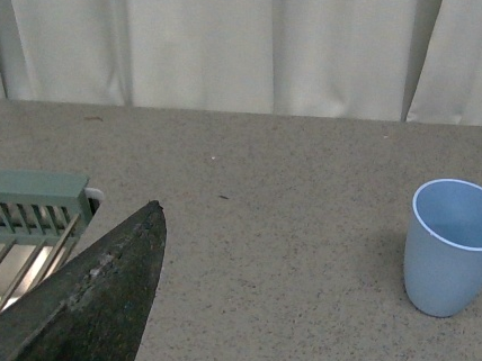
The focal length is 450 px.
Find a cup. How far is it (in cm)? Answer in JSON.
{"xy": [457, 249], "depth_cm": 32.5}
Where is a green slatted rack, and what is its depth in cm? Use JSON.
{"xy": [16, 202], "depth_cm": 49.0}
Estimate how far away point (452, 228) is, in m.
0.409
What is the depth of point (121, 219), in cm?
47.2
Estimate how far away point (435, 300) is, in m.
0.375
